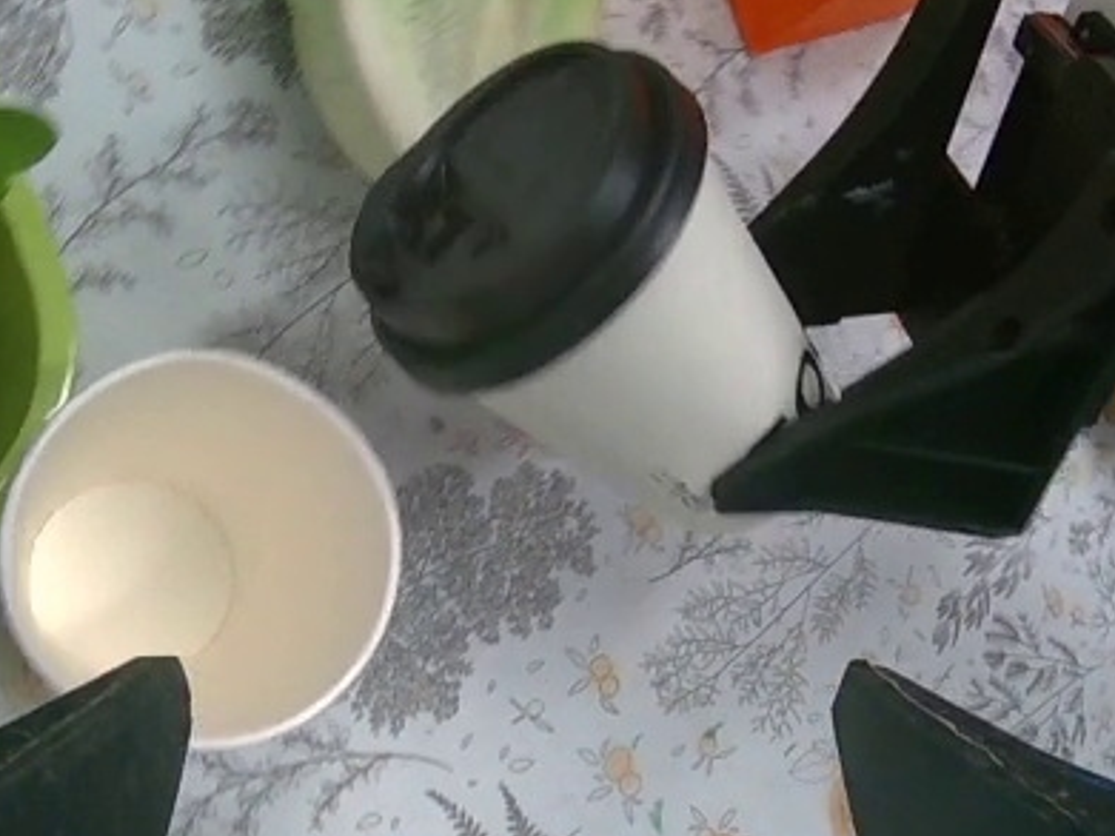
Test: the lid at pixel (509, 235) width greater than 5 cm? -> Yes.
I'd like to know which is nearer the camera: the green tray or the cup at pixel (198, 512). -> The green tray.
